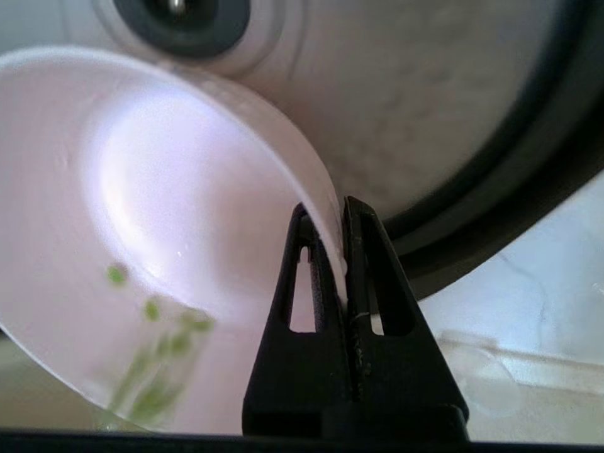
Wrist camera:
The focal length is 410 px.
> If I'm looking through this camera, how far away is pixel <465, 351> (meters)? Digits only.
0.466
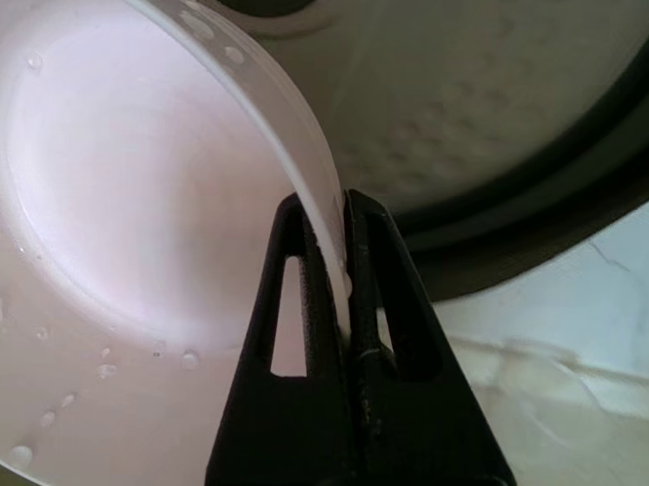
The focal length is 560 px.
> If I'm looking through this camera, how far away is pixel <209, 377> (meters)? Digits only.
0.207
